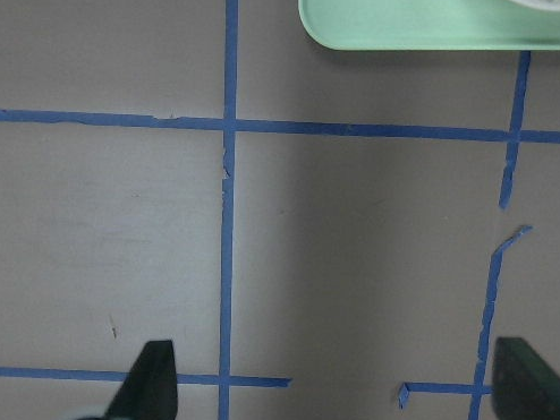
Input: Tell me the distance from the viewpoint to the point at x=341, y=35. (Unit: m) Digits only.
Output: 0.426
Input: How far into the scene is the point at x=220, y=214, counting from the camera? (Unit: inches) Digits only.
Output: 18.1
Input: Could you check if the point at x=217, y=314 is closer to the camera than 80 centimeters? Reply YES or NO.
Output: YES.
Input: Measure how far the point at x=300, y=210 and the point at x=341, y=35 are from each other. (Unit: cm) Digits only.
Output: 14.6
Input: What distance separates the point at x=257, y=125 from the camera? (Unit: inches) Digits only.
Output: 17.5
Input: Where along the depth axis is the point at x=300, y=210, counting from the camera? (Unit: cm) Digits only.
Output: 45.8
